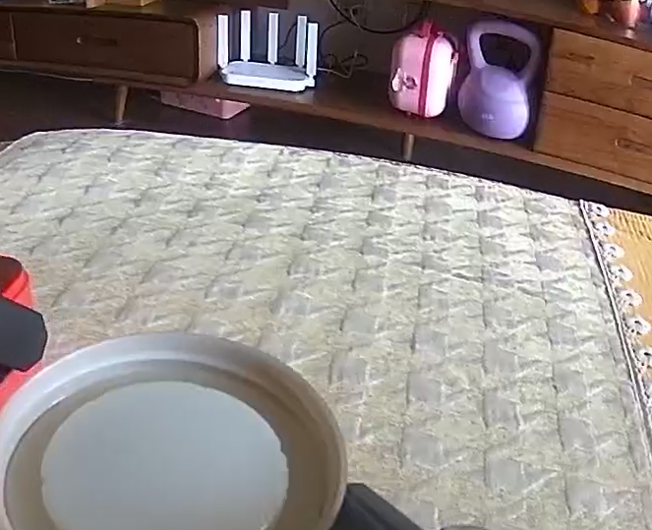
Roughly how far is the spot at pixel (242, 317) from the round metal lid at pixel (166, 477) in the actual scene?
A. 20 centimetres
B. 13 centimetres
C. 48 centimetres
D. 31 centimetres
D
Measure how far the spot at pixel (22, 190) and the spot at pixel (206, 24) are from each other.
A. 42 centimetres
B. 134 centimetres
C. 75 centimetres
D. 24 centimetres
B
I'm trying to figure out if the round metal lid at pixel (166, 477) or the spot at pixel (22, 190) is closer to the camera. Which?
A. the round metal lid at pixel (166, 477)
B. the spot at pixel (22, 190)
A
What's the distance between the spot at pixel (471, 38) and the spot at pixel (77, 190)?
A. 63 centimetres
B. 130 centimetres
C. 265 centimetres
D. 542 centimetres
B
